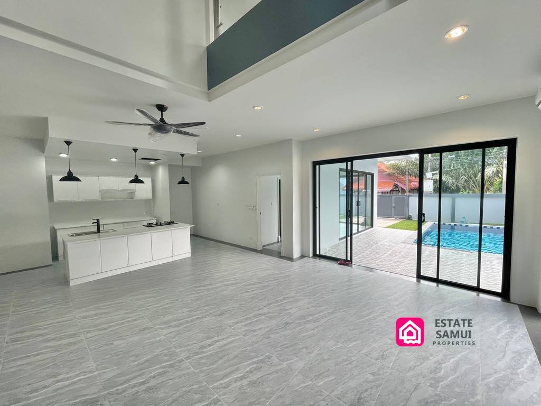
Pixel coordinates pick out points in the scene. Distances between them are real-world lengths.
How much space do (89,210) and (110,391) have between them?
248 inches

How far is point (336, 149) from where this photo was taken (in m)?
4.94

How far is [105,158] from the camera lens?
6133mm

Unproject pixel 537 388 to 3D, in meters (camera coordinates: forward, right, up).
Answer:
(1.84, 2.16, -1.50)

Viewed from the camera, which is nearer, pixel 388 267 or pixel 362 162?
pixel 388 267

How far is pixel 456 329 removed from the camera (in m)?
2.62

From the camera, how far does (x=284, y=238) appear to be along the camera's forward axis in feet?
18.3

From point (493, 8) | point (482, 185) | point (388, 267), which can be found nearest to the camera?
point (493, 8)

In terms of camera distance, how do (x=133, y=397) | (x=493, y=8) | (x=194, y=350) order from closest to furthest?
(x=493, y=8)
(x=133, y=397)
(x=194, y=350)

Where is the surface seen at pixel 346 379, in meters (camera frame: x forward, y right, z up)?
(1.96, 0.65, -1.52)

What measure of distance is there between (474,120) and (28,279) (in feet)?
26.8

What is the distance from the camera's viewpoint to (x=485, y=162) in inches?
135

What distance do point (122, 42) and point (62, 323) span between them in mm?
3367

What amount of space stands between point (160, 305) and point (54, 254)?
467cm

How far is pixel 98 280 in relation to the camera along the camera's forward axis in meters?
4.29

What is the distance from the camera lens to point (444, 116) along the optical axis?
3611mm

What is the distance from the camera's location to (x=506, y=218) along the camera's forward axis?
3289 mm

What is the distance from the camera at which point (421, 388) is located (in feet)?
6.07

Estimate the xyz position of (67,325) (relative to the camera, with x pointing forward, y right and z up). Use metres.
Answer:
(2.81, -2.50, -1.51)

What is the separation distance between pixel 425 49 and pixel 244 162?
4.97m

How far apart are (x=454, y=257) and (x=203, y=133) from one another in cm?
507

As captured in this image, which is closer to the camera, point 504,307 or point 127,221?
point 504,307
